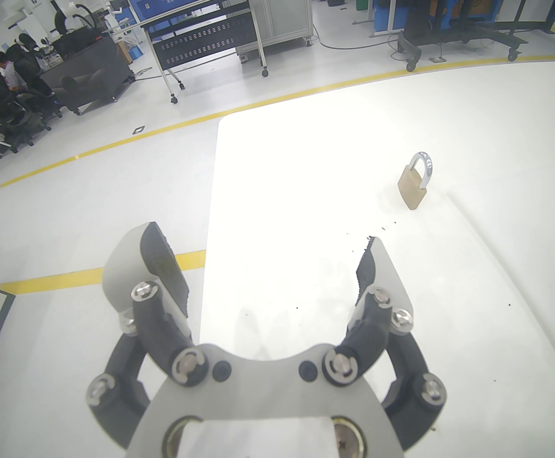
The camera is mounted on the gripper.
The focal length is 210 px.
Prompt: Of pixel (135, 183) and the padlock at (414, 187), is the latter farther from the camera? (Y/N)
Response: N

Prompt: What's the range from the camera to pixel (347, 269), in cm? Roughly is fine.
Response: Depth: 22 cm.

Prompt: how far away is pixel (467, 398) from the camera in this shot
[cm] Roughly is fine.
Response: About 15 cm from the camera.

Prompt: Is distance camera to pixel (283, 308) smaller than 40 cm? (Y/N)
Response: Y

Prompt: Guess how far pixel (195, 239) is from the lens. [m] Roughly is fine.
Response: It's about 1.16 m away.

